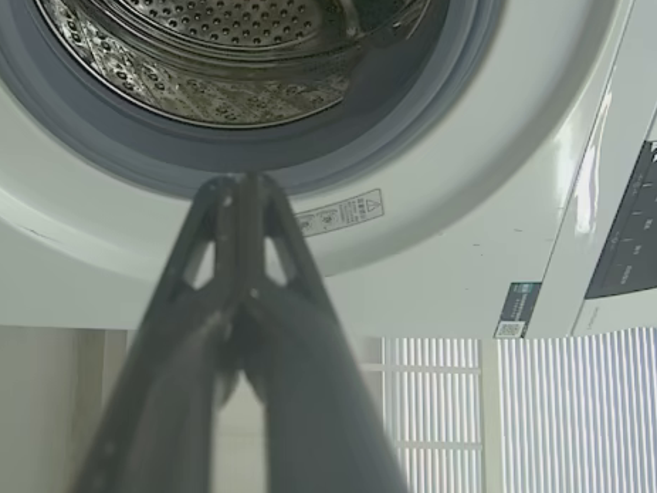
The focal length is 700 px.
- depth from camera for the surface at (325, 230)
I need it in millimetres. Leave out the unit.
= 549
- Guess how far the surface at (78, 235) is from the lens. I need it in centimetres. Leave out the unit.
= 54.7
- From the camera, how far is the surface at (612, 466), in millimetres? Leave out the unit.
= 2627
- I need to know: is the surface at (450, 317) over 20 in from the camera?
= Yes.
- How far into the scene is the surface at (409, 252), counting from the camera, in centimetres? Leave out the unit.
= 55.3
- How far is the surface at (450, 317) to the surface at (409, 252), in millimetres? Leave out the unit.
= 82
